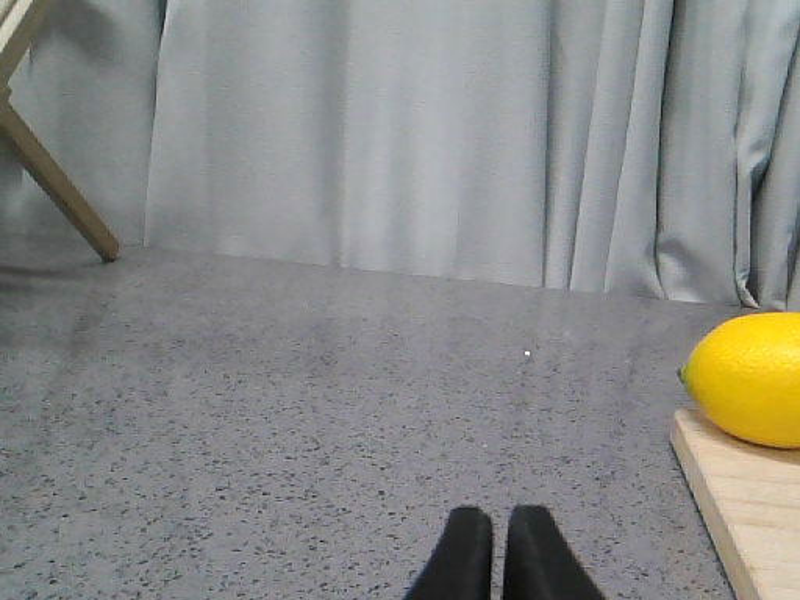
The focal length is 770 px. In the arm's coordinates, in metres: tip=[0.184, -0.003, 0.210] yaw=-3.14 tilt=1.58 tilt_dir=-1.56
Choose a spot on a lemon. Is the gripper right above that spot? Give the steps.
Lemon: at (782, 380)
Where the gripper would land: below the image
Error right in the image ≈ 0.138 m
Error up in the image ≈ 0.229 m
Image right, in the arm's axes = (cos(yaw), sin(yaw)) = (cos(-3.14), sin(-3.14)) = (-1.000, -0.002)
Image up, in the arm's axes = (-sin(yaw), cos(yaw)) = (0.002, -1.000)
Move = error right × image right + error up × image up = 0.138 × (-1.000, -0.002) + 0.229 × (0.002, -1.000) = (-0.138, -0.229) m
New position = tip + move = (0.184, -0.003) + (-0.138, -0.229) = (0.046, -0.232) m
Distance to move = √((-0.138)² + (-0.229)²) = 0.267 m
Lined up (within 0.02 m)? 0.267 ≥ 0.02, so no
